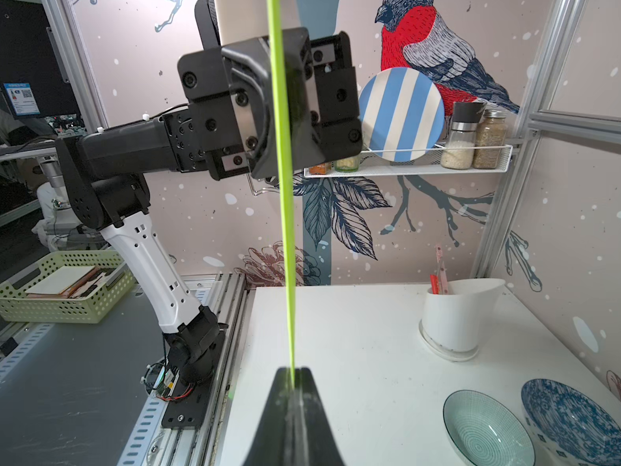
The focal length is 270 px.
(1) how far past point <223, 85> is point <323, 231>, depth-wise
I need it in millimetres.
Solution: Around 644 millimetres, I think.
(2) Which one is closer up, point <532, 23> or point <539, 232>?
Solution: Closer: point <532, 23>
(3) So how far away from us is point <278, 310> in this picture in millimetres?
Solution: Point <278, 310> sits about 695 millimetres away.
